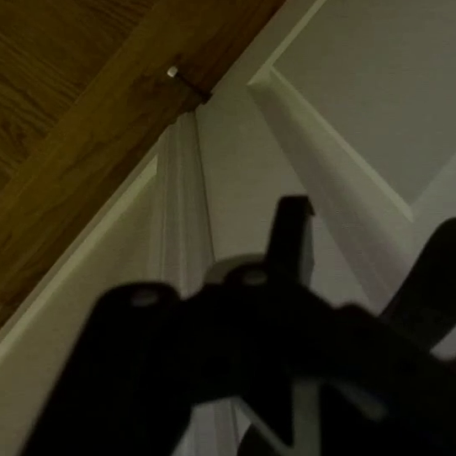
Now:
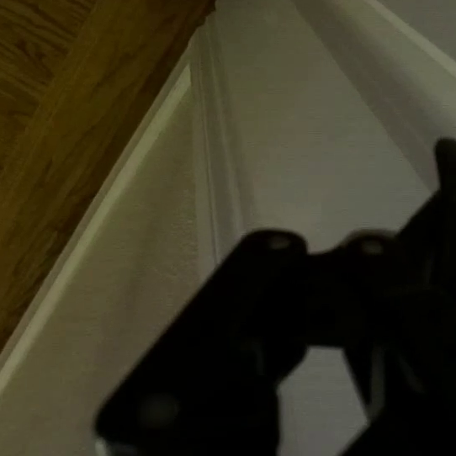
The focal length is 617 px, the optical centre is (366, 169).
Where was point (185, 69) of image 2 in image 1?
[153, 160]
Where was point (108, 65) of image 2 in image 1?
[82, 150]
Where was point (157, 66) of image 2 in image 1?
[127, 156]
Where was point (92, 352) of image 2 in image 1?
[24, 410]
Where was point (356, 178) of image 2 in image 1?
hidden
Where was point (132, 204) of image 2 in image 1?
[84, 277]
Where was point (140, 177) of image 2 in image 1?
[96, 254]
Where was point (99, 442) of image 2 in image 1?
on the gripper
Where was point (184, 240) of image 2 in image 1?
hidden
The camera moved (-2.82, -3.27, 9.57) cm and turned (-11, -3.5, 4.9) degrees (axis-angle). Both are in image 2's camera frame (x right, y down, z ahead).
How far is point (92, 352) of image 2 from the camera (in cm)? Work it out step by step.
In image 1: (24, 410)
Lens distortion: small
With the camera's turn undone = (24, 410) rotated by (11, 3.5, -4.9) degrees = (104, 301)
Disparity in y = 301 - 352 = -51 px
Pixels from centre = 301 - 169 = 132 px
Depth = (focal length * move down - pixels from centre * move ahead) / disparity = (617 * (-3.27) - 132 * 9.57) / (-51) = (-2017.59 - 1263.24) / (-51) = -3280.83 / (-51) = 64.3 cm
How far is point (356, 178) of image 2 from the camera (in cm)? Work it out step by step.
In image 1: hidden, so can't triangulate
Estimated depth ~ 32.7 cm
